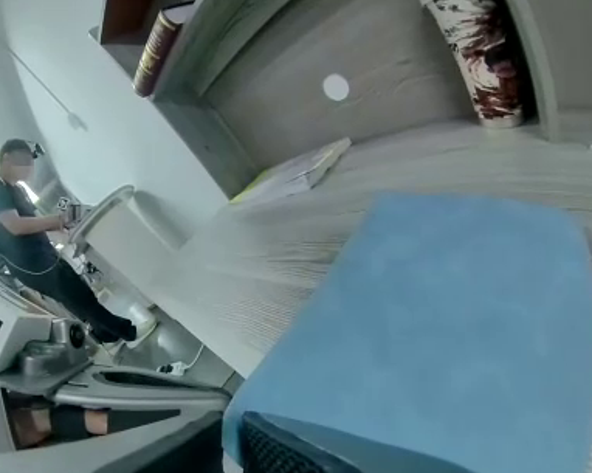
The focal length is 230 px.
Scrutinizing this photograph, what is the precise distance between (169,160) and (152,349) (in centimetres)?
127.8

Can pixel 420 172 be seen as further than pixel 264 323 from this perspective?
Yes

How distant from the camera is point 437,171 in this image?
0.811 ft

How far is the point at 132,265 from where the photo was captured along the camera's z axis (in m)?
1.04

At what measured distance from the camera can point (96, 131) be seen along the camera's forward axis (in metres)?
1.00

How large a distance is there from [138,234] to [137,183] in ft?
1.16

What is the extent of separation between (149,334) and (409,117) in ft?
6.50

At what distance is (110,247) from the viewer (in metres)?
0.96

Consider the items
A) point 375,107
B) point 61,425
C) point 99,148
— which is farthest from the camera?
point 99,148

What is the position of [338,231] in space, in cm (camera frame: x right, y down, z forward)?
(4.3, -0.5, 24.5)

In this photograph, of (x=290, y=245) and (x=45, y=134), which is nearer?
(x=290, y=245)

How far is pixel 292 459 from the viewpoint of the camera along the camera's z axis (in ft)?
0.18

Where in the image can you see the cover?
[444,349]

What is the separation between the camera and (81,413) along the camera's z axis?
0.06 m

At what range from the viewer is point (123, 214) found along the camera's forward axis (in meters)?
1.00

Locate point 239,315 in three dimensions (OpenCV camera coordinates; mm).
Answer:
(-52, 74, 207)

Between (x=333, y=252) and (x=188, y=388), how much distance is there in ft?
0.54

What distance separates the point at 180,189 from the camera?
998mm
